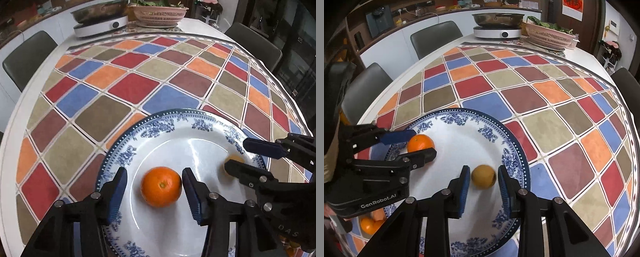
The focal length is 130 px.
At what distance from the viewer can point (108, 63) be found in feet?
0.867

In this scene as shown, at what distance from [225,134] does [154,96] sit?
12.1 centimetres

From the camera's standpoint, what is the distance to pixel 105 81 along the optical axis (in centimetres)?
22.6

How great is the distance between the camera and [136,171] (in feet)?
0.450

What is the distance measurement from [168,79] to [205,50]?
21.8 cm

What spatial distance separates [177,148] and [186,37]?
0.422 m

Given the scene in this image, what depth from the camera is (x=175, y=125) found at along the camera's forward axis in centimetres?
16.7

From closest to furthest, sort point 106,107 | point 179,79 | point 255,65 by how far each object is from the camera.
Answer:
point 106,107, point 179,79, point 255,65

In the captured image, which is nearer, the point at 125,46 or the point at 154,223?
the point at 154,223

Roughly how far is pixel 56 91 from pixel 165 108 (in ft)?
0.767

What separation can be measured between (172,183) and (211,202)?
4.3 cm

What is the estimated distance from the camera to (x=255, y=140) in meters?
0.123

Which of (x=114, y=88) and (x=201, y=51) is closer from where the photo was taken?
(x=114, y=88)

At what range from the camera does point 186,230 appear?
0.350 ft

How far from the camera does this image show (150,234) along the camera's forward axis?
0.335 ft

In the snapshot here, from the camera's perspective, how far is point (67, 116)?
18.0 centimetres

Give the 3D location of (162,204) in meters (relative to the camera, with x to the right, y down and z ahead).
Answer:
(0.004, 0.067, 0.103)

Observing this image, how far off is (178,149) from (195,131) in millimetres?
33

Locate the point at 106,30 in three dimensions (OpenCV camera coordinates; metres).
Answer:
(-0.191, -0.382, 0.376)

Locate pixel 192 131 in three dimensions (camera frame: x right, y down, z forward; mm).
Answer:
(44, 4, 166)

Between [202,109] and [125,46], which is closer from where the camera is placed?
[202,109]

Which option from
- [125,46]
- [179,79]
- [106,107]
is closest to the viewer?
[106,107]

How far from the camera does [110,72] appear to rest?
0.243 m
